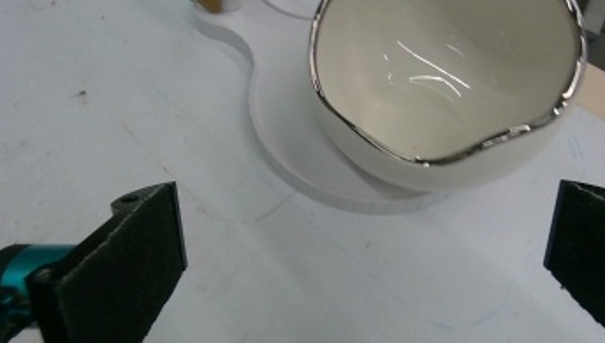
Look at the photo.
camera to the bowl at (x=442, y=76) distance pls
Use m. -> Around 0.241 m.
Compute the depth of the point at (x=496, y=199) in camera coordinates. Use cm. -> Its depth is about 23.2 cm.
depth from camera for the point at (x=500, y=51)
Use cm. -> The depth is 21.0 cm.
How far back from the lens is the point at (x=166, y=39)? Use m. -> 0.310 m from the camera.
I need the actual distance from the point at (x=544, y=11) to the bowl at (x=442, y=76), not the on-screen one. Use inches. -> Best guess: 2.9 in.
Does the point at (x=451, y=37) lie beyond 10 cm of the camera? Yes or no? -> Yes.
